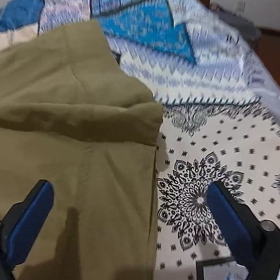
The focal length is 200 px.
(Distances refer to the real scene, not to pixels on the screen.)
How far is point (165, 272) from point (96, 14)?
2.036 ft

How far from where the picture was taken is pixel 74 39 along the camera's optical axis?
0.275 m

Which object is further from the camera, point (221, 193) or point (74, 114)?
point (74, 114)

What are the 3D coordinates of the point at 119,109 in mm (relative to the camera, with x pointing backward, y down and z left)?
(-167, -25, 16)

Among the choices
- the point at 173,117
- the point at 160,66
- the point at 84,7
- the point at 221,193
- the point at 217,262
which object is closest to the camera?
the point at 221,193

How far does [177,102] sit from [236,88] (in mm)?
112

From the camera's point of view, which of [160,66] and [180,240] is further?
[160,66]

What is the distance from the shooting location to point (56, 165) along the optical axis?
0.159 metres

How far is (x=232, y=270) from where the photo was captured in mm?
152

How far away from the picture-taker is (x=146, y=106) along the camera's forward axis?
0.172 meters

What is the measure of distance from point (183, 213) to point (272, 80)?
0.323m

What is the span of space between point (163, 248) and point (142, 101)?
0.448 feet

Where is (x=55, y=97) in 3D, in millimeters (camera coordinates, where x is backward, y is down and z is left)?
(-178, -40, 80)

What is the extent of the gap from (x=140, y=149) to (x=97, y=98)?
60mm

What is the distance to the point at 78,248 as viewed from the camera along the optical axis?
0.123m

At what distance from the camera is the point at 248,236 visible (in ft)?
0.213

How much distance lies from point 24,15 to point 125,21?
1.207ft

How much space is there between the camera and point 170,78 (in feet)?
1.034

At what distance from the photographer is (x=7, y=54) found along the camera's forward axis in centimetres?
21.4

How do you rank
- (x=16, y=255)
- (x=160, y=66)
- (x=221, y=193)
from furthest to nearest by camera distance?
(x=160, y=66)
(x=221, y=193)
(x=16, y=255)

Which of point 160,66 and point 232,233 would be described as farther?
point 160,66

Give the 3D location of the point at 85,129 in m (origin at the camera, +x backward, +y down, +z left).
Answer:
(-0.171, -0.009, 0.047)

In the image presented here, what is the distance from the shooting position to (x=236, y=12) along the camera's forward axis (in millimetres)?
1321
